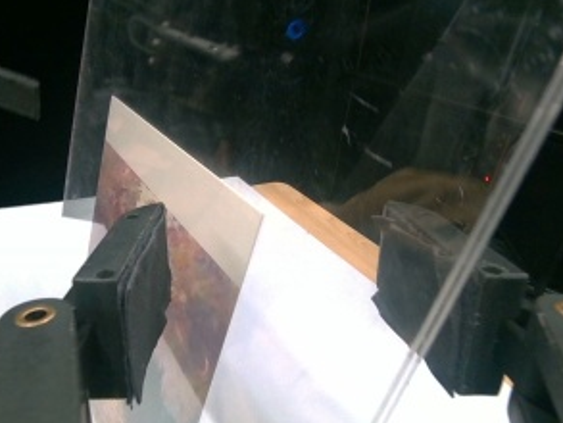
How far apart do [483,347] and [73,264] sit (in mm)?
454

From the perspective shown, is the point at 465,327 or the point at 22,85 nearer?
the point at 465,327

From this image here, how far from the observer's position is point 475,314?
0.075 m

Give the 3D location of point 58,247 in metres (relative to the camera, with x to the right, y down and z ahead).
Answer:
(-0.261, 0.042, 0.465)

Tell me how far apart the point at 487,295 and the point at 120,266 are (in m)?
0.064

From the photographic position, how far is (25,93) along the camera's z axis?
0.263m

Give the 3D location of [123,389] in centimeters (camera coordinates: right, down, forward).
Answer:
(-2.8, 3.2, 7.3)

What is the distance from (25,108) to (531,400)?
1.011 ft

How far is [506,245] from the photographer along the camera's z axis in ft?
6.312

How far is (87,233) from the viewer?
0.497 meters

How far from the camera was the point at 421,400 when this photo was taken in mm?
370

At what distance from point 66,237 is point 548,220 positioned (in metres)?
1.791

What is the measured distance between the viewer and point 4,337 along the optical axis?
0.059m

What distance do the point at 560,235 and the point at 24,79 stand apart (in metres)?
1.882

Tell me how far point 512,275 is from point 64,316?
7.4cm

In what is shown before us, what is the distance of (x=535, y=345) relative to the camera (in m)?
0.068

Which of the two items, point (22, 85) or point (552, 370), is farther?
point (22, 85)

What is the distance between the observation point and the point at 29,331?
0.199ft

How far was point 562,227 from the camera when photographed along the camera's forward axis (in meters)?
1.680

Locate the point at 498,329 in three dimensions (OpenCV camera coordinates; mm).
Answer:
(37, 20, 76)
